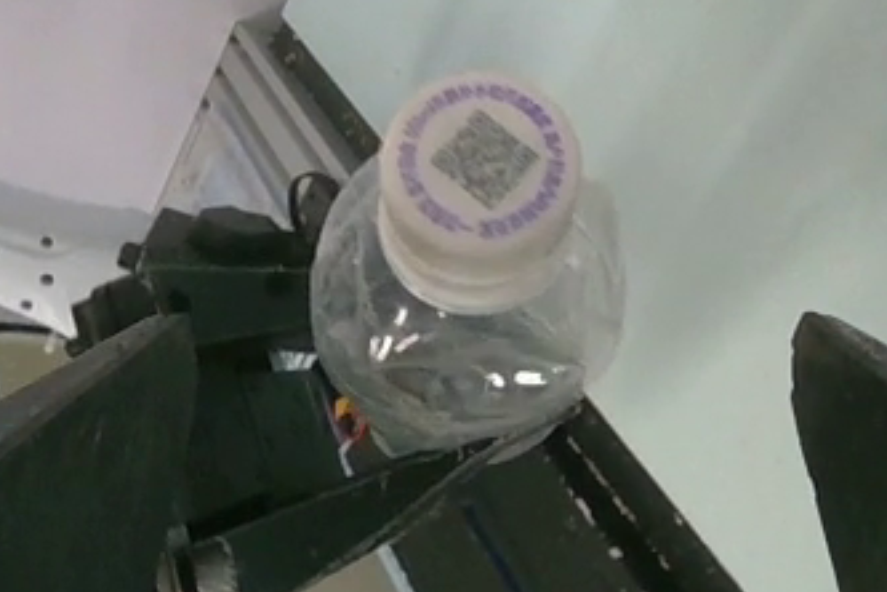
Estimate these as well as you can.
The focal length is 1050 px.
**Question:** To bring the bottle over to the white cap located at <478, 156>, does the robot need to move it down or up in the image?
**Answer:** up

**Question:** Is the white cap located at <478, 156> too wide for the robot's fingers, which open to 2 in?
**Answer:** no

